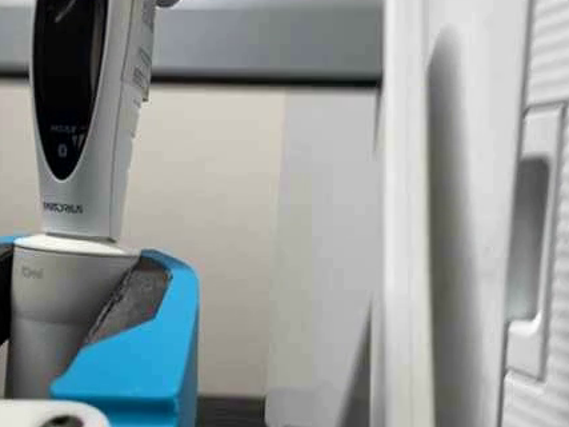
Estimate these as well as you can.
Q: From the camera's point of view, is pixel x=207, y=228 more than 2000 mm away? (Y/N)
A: N
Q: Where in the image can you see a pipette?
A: x=89, y=70
